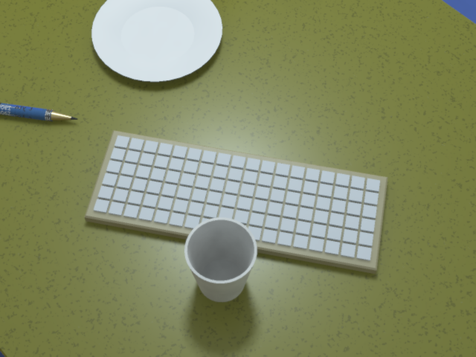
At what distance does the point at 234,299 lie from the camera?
93.6 centimetres

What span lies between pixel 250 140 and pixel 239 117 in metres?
0.039

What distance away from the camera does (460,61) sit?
1115 millimetres

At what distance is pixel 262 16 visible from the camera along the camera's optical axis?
115.4cm

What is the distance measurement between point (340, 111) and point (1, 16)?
50.5cm

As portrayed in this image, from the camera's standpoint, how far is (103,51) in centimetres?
110.3

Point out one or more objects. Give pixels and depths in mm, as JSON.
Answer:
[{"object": "plate", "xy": [156, 36], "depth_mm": 1129}, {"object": "keyboard", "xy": [243, 193], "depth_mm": 988}]

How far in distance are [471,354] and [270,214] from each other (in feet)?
0.928

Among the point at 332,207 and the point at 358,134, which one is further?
the point at 358,134

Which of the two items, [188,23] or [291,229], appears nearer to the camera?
[291,229]

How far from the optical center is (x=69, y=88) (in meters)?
1.087

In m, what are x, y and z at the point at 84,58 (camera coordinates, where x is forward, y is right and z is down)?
(1.114, -0.214, -0.167)

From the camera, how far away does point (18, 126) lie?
105.6 centimetres

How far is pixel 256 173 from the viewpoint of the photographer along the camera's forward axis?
39.46 inches

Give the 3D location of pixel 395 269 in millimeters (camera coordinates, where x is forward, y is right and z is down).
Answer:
(956, 188, 109)

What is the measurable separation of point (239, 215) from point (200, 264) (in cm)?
8.1

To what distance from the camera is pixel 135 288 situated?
3.091 feet

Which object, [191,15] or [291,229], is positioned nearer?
[291,229]
